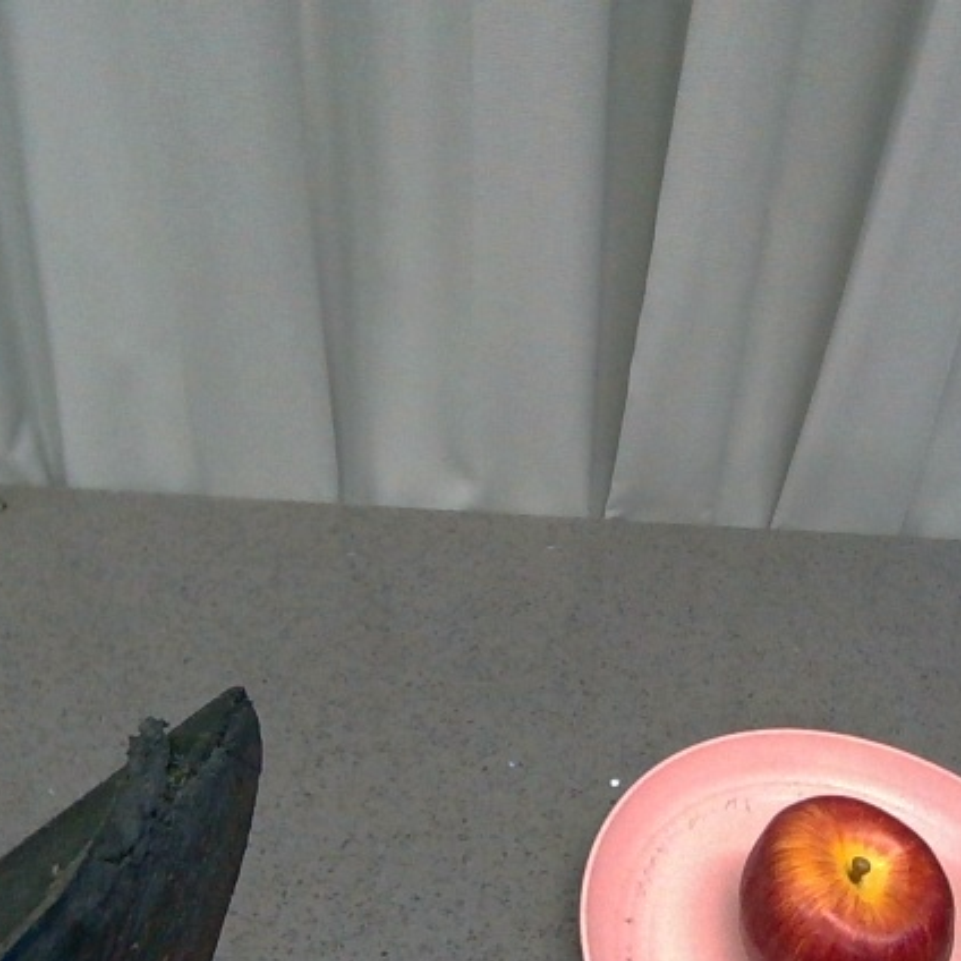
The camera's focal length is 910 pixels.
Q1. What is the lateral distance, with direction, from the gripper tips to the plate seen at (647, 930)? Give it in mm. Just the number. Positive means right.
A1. 34

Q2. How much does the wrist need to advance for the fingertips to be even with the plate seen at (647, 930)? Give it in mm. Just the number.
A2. 179

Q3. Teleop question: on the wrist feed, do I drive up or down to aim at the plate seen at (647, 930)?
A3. down

